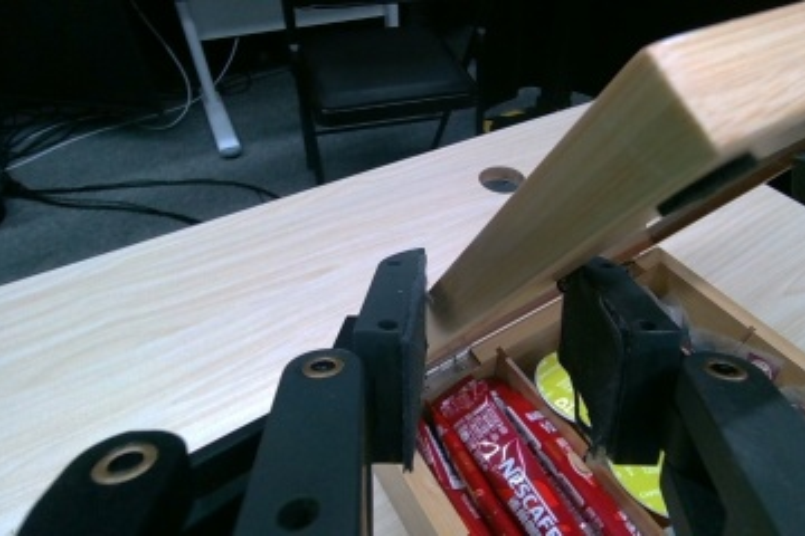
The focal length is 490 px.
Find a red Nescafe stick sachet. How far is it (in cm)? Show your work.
Pixel: (504, 456)
Endpoints: (490, 480), (529, 451)
Size in pixels = sqrt((529 - 490)^2 + (480 - 451)^2) = 49 px
True size: about 2.2 cm
Depth = focal length * true size / size in pixels = 490 * 2.2 / 49 = 22.0 cm
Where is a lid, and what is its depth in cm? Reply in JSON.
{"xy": [750, 90], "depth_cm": 4.9}
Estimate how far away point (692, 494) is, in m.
0.07
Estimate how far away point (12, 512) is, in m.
0.27
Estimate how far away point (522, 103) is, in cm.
178.0
